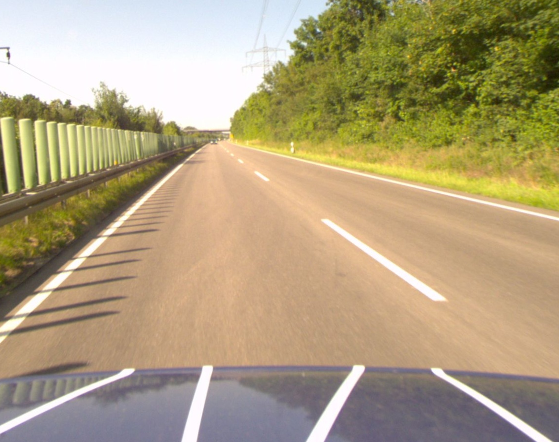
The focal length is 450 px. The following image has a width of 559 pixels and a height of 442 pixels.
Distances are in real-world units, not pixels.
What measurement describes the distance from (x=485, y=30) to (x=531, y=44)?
1.41 m

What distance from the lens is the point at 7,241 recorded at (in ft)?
21.0

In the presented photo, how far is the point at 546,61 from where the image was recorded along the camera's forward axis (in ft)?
45.7

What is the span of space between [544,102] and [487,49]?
3.28 m

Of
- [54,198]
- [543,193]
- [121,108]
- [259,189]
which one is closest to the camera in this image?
[54,198]

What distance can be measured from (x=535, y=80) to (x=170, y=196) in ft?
38.3

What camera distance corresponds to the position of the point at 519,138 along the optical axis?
15.0 meters

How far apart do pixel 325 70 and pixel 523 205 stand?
1208 inches

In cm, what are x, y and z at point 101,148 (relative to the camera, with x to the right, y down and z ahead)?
(-522, -205, 1220)

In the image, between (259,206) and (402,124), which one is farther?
(402,124)

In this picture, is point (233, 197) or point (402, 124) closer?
point (233, 197)

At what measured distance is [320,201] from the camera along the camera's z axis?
11406 millimetres

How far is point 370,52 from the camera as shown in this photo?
2349 centimetres

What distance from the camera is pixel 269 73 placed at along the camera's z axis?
2860 inches

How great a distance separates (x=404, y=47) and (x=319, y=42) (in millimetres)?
22863

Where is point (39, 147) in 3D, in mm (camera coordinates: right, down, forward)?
(-4506, -1326, 7642)

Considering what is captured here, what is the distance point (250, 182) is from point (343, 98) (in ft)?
64.0

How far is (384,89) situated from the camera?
26154mm

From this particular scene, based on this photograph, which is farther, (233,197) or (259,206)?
(233,197)

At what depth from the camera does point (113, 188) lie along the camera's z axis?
1361cm

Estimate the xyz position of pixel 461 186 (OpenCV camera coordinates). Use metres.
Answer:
(4.86, -1.06, 13.37)

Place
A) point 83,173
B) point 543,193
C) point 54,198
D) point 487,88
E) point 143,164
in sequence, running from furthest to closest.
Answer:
point 143,164 > point 487,88 > point 543,193 > point 83,173 > point 54,198

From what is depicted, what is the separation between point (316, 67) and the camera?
39.1 m
